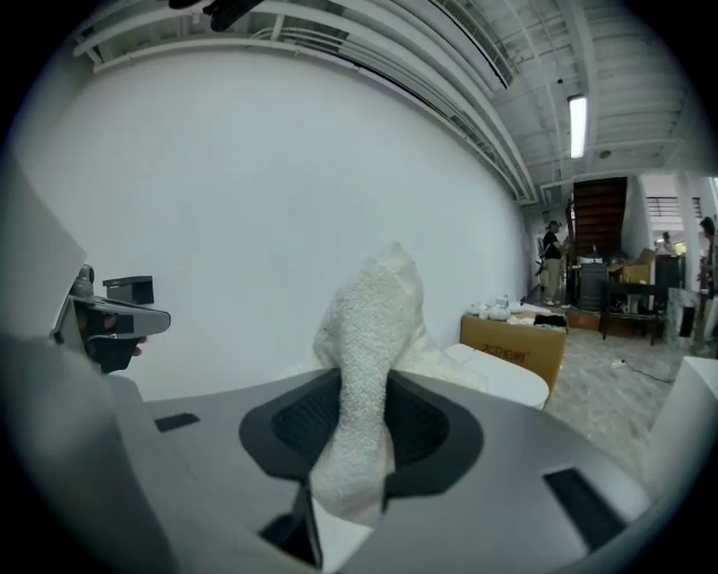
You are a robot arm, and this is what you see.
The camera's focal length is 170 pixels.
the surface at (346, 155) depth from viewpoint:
73.5 cm
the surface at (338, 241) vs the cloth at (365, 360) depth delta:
65.1 cm
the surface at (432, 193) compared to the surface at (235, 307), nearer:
the surface at (235, 307)
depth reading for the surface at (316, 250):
70.2 cm
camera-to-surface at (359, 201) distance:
79.1 cm
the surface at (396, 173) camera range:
90.3 cm
